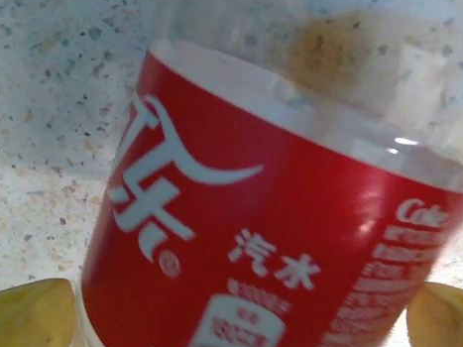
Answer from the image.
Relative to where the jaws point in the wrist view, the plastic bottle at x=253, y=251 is 36 mm up.
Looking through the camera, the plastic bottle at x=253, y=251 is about 56 mm away.
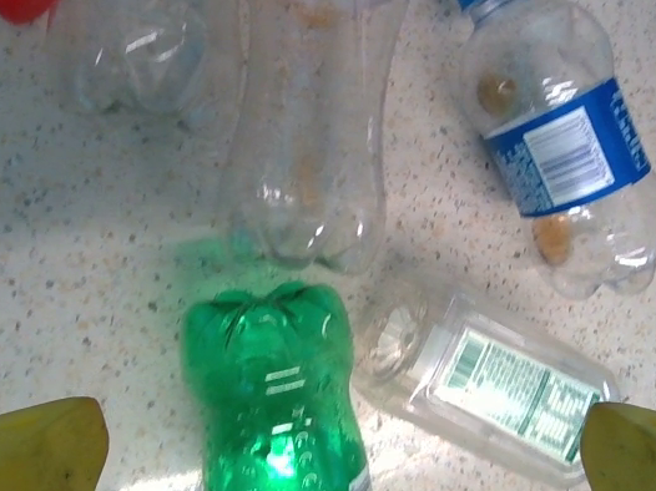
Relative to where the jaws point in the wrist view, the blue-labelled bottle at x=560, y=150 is 20 mm up.
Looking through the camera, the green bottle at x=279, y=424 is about 156 mm away.
